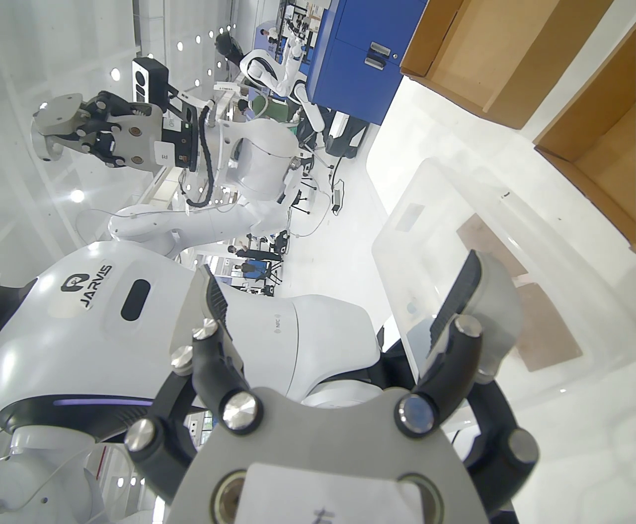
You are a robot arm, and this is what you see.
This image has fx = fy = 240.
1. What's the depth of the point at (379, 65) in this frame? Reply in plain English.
The point at (379, 65) appears at a camera distance of 112.7 cm.
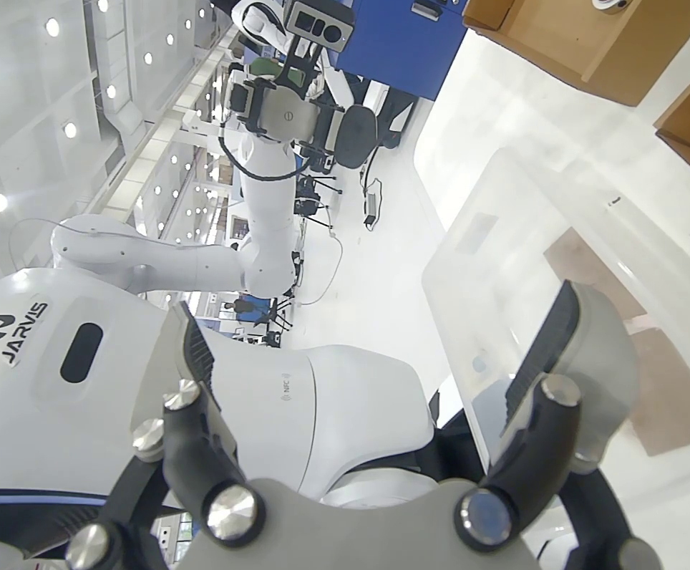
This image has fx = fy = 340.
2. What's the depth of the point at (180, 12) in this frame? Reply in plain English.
The point at (180, 12) appears at a camera distance of 523.9 cm.
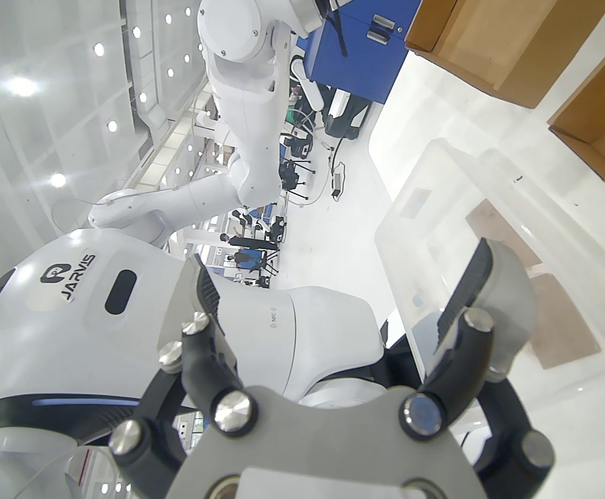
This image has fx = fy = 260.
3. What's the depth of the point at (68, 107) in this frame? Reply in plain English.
The point at (68, 107) appears at a camera distance of 355.1 cm.
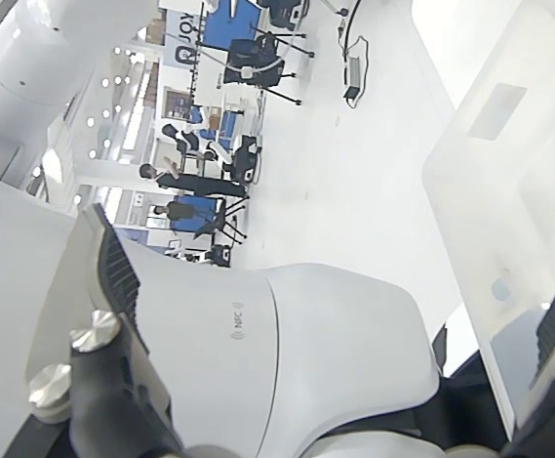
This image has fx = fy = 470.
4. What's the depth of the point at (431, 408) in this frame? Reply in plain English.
The point at (431, 408) appears at a camera distance of 52.8 cm.
